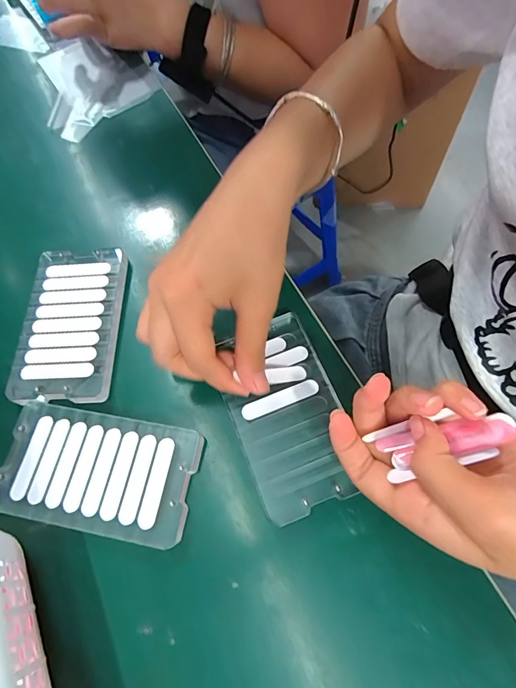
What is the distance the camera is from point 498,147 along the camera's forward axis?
8.21 inches

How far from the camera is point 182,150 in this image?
0.37 meters

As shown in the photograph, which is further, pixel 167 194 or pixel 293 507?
pixel 167 194

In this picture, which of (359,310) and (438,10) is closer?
(438,10)

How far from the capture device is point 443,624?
20.1 cm

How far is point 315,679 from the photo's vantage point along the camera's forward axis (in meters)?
0.20

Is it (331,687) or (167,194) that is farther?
(167,194)

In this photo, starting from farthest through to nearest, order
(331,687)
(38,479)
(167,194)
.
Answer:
1. (167,194)
2. (38,479)
3. (331,687)

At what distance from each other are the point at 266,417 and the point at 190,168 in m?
0.26

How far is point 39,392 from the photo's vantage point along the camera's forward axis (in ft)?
0.85

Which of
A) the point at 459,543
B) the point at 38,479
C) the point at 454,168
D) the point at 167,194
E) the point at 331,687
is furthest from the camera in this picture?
the point at 454,168

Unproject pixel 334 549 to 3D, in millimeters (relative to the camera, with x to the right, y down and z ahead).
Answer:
(44, 118, 219)

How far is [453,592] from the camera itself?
20.6cm

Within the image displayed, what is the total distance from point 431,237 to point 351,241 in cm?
28.1

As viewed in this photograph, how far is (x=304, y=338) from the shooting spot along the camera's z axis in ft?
0.85

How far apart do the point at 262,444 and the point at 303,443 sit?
0.083ft

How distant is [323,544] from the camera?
0.22m

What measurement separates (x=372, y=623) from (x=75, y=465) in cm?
19.3

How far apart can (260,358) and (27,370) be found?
0.551 ft

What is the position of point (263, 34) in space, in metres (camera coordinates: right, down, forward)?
(0.006, -0.341, 0.420)

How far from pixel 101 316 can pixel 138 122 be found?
0.727 feet

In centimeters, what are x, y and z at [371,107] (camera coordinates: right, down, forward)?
(8.2, -17.1, 27.6)

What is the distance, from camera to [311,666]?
0.20m
